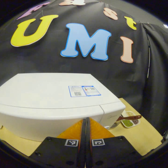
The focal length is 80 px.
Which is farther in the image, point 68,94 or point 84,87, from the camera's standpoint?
point 84,87

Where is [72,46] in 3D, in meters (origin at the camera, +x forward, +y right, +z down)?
(0.425, -0.079, -0.279)

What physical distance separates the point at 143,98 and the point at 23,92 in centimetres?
107.7

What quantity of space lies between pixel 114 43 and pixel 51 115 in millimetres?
643

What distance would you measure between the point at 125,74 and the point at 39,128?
0.740 meters

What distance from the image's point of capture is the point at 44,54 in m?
0.384

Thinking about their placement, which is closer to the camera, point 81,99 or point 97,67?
point 81,99

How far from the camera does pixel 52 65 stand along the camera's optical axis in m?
0.438

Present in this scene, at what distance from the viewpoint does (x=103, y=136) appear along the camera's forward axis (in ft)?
0.245

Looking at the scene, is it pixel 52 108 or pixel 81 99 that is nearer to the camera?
pixel 52 108

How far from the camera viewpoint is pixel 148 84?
0.629 meters

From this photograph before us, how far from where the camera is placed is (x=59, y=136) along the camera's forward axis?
74mm

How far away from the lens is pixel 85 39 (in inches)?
16.77

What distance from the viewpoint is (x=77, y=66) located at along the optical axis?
1.633 feet

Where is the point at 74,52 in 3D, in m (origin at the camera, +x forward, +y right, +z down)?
(0.449, -0.059, -0.236)

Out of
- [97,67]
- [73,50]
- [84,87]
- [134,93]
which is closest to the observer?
[84,87]

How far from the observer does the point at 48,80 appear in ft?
0.814

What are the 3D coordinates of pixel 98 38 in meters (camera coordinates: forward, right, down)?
(0.440, 0.106, -0.374)

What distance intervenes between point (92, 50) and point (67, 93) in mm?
424

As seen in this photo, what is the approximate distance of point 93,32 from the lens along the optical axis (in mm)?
415

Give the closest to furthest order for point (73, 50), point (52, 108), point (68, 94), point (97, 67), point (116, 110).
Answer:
point (52, 108)
point (116, 110)
point (68, 94)
point (73, 50)
point (97, 67)

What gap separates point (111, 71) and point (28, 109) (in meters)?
0.608

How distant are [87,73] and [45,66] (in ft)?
0.967
